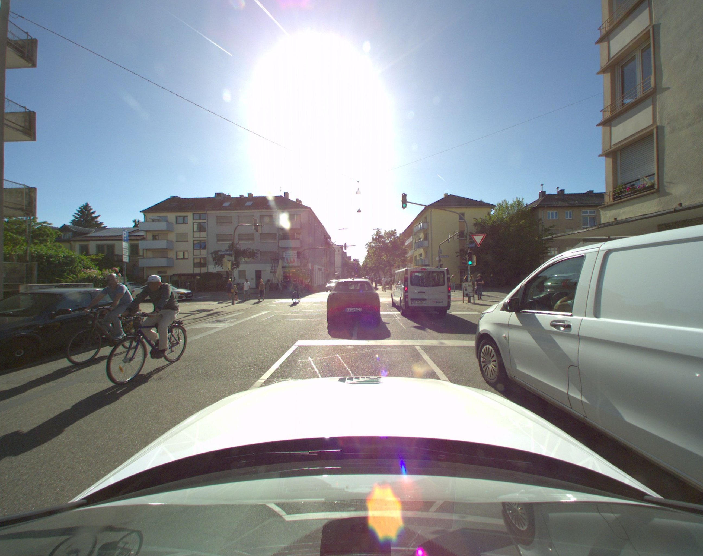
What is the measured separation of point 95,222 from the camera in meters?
79.7

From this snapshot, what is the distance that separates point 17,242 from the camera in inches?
366

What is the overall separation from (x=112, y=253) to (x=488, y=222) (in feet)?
179

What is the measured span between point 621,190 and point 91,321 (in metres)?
14.6

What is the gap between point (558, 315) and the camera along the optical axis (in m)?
2.58

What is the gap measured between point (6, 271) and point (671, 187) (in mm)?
19300

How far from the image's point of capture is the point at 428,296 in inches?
398

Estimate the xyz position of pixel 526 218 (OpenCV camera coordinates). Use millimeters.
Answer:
(25305, -8579, 39207)

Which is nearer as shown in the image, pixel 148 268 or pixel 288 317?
pixel 288 317

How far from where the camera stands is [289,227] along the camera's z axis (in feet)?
129

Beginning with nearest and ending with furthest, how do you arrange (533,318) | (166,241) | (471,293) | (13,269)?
(533,318), (13,269), (471,293), (166,241)

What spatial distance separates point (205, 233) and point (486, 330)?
45.6 meters

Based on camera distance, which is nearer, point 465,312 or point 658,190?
point 658,190

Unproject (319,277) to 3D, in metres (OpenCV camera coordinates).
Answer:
(-7.12, 0.11, 50.80)

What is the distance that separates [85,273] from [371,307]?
40.4 feet

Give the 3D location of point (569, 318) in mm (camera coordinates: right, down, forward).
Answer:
(1959, 383, 2422)

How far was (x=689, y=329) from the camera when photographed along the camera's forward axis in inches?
61.6

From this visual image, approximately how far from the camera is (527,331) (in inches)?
117

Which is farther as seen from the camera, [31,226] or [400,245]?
[400,245]

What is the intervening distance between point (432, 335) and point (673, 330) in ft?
17.8

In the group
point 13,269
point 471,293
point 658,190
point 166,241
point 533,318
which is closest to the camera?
point 533,318

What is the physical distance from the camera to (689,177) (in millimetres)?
6495

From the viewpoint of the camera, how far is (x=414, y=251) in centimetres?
5189
